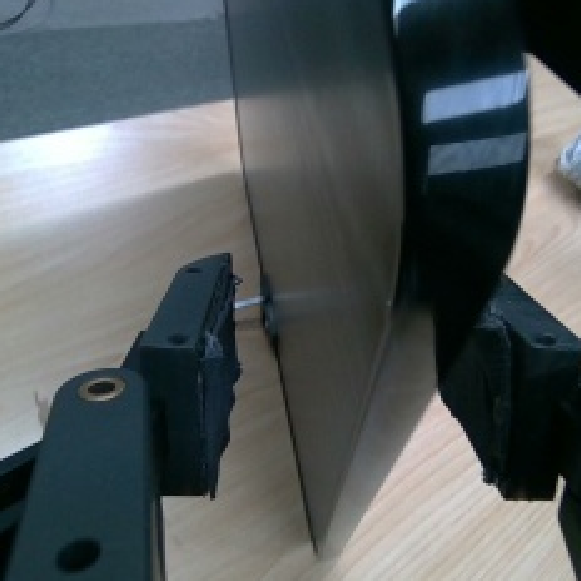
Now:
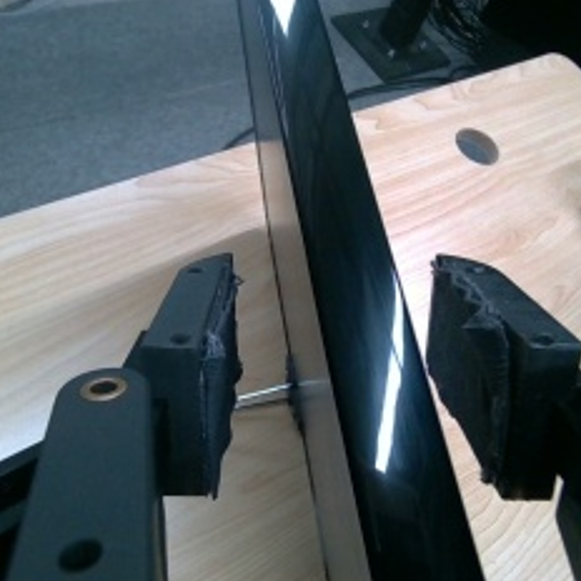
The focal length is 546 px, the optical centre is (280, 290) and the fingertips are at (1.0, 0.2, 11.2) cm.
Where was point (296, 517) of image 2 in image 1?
[270, 432]
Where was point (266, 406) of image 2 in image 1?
[240, 328]
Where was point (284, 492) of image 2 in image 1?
[257, 407]
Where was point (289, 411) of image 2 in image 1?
[263, 333]
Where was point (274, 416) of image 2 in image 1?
[248, 337]
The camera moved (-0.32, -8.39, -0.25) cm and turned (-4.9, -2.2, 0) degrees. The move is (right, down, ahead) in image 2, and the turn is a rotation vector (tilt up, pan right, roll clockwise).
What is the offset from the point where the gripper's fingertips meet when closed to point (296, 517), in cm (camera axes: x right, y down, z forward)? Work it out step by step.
In image 1: (270, 432)
Lens distortion: small
With the camera's turn undone = (270, 432) rotated by (4.9, 2.2, 0) degrees = (291, 383)
Parallax in y = 383 − 517 = -134 px
Pixels from centre = 383 − 290 = 93 px
Depth = (focal length × move down − pixels from centre × move ahead) / parallax = (546 × (-8.39) − 93 × (-0.25)) / (-134) = (-4580.94 − (-23.25)) / (-134) = -4557.69 / (-134) = 34.0 cm
Right of the camera = (x − centre x) × depth / focal length = (296 − 280) × 34.0 / 546 = 1.0 cm
Down from the camera = (y − centre y) × depth / focal length = (517 − 290) × 34.0 / 546 = 14.1 cm
From the fingertips = (right, down, depth) − fingertips = (1.0, 14.1, 34.0) − (1.0, 0.2, 11.2) = (0.0, 13.9, 22.8) cm
Between the fingers? no
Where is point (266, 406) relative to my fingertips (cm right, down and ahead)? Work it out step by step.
In image 1: (240, 328)
Lens distortion: small
With the camera's turn undone = (240, 328) rotated by (4.9, 2.2, 0) degrees = (261, 281)
Parallax in y = 281 − 406 = -125 px
Pixels from centre = 281 − 290 = -9 px
Depth = (focal length × move down − pixels from centre × move ahead) / parallax = (546 × (-8.39) − (-9) × (-0.25)) / (-125) = (-4580.94 − 2.25) / (-125) = -4583.19 / (-125) = 36.7 cm
Right of the camera = (x − centre x) × depth / focal length = (266 − 280) × 36.7 / 546 = -0.9 cm
Down from the camera = (y − centre y) × depth / focal length = (406 − 290) × 36.7 / 546 = 7.8 cm
From the fingertips = (right, down, depth) − fingertips = (-0.9, 7.8, 36.7) − (1.0, 0.2, 11.2) = (-1.9, 7.6, 25.5) cm
Between the fingers? no
